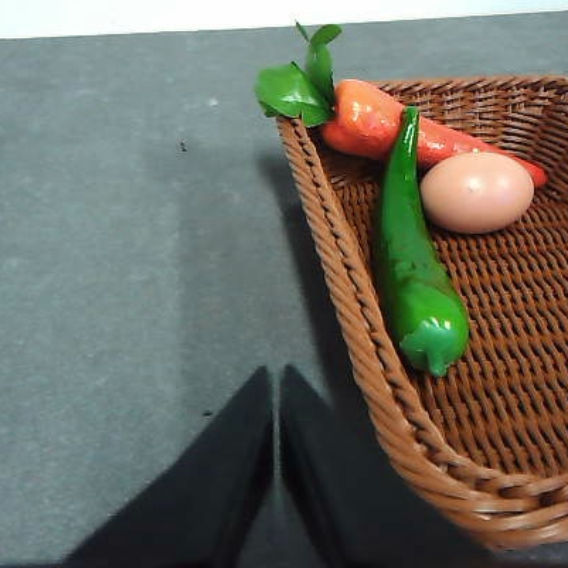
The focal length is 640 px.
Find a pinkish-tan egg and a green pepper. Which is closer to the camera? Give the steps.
Pinkish-tan egg: pixel (475, 191), depth ≈ 33.6 cm
Green pepper: pixel (425, 313), depth ≈ 25.1 cm
Comparison: 25.1 < 33.6
Closer to the camera: green pepper
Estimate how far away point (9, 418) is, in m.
0.27
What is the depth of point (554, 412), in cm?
25.6
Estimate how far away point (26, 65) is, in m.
0.63
